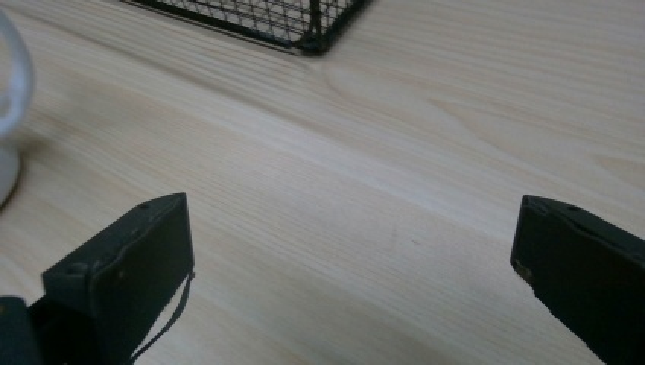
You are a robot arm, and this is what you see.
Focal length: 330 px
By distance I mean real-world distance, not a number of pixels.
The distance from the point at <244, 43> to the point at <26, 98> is 13 centimetres.
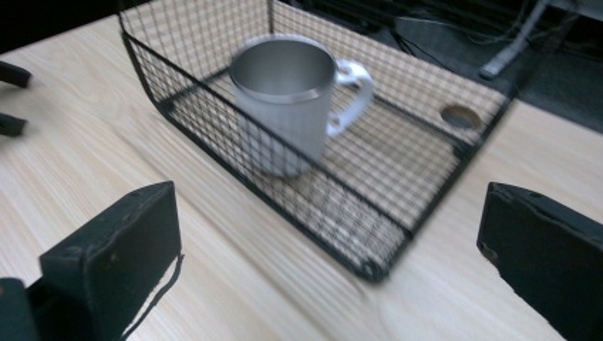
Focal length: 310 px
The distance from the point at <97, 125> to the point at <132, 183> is 11 centimetres.
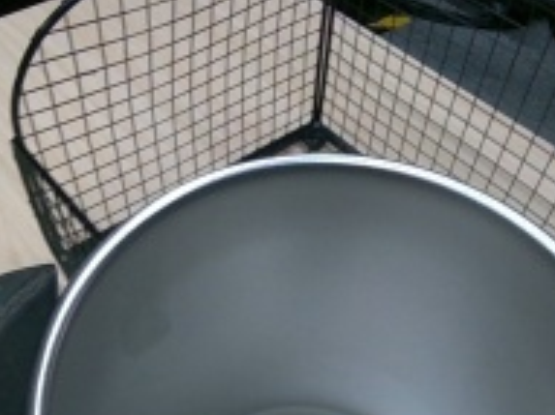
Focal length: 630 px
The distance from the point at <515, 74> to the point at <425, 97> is 113 centimetres.
